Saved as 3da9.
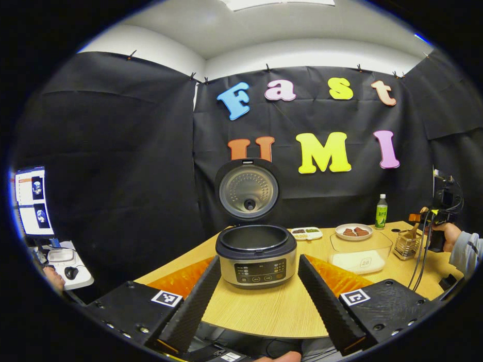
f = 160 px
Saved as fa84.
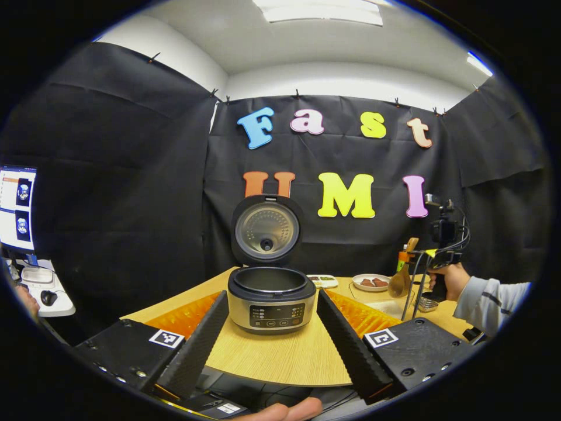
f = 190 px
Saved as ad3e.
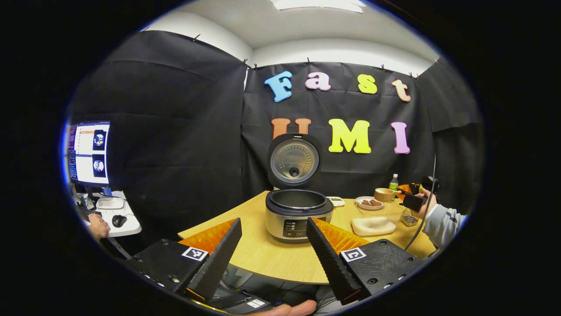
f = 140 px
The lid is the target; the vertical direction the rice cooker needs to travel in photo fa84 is up.
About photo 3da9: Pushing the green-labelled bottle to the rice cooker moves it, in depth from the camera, closer
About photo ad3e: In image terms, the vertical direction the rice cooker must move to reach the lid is up.
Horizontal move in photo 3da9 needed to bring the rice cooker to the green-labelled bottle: right.
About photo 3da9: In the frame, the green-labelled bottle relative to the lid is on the right.
